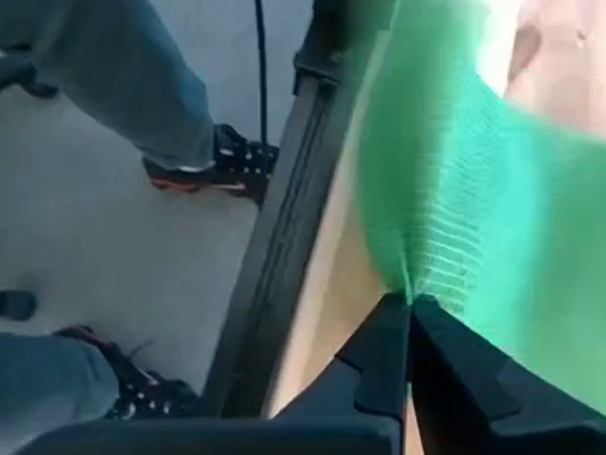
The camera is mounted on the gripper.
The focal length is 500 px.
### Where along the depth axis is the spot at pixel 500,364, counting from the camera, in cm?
7 centimetres

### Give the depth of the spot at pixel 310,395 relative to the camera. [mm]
65 millimetres

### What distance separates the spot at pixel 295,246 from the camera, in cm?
16 centimetres

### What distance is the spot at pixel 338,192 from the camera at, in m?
0.17 metres

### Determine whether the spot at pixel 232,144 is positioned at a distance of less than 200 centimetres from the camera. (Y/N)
Y

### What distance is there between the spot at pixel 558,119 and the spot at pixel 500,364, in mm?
146 millimetres

